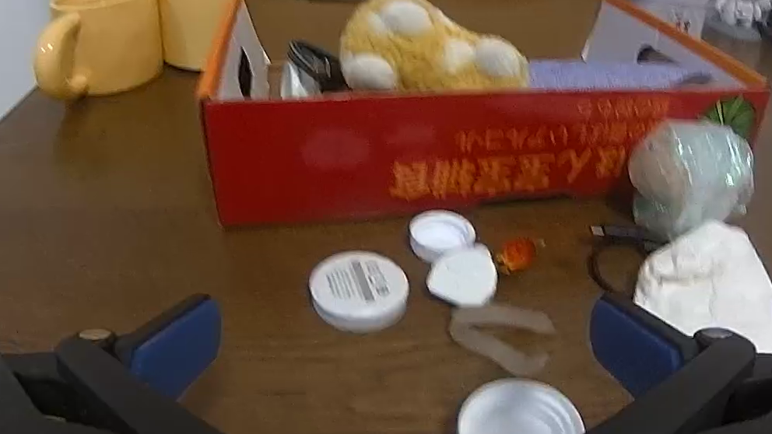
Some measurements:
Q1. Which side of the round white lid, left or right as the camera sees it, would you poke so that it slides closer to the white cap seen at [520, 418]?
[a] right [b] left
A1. b

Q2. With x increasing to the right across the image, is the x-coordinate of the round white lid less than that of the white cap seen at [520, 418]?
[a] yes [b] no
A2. a

